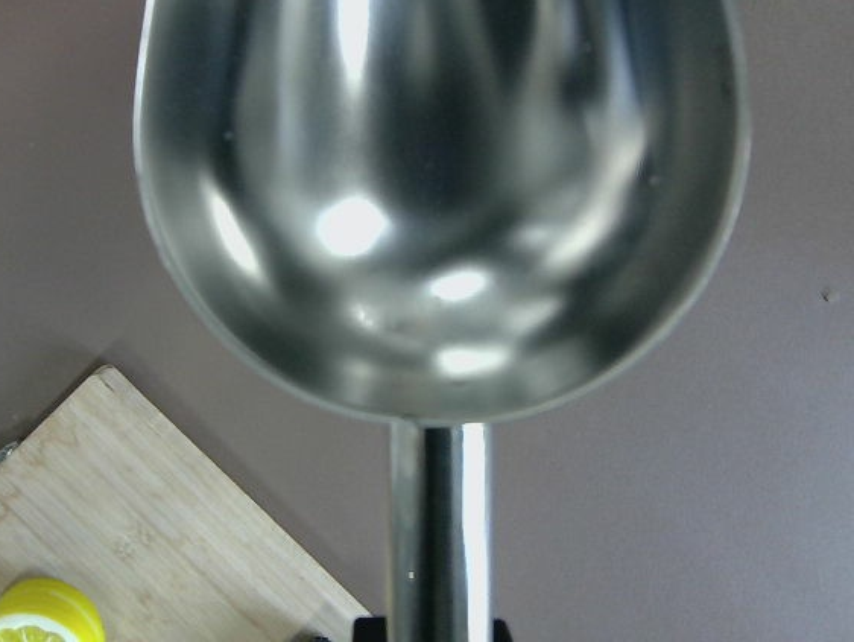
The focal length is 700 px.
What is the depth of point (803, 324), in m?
0.330
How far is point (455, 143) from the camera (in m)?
0.119
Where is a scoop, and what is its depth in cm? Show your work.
Position in the image: (439, 140)
Edge pixels: (173, 276), (707, 276)
Apparent size = 707 - 173 = 534 px
Real size ≈ 8.8 cm
Distance = focal length · real size / apparent size = 700 · 8.8 / 534 = 11.5 cm
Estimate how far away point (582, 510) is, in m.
0.350
